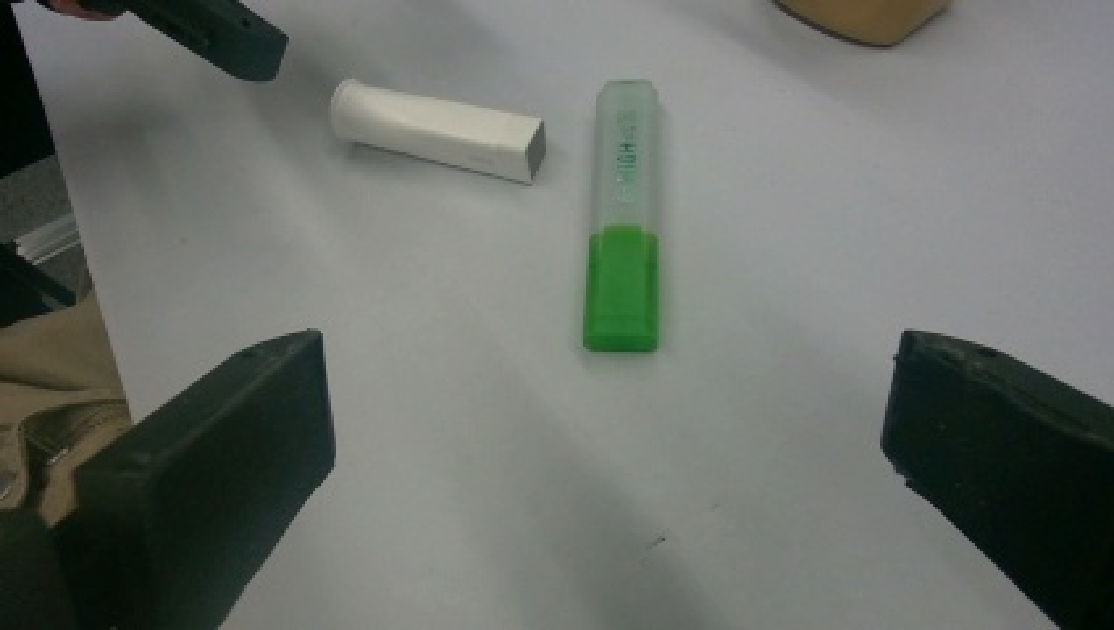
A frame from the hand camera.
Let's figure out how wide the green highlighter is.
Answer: 2.1 cm.
